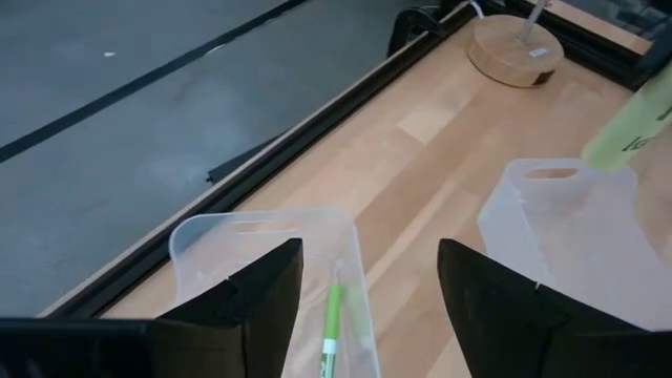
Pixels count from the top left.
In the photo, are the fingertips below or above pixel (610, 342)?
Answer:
above
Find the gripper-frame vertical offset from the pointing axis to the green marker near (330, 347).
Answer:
down by 163 mm
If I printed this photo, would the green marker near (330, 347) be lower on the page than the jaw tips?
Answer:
yes
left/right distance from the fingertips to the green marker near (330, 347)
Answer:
left by 18 mm
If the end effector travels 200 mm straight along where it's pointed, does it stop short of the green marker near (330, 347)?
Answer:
no
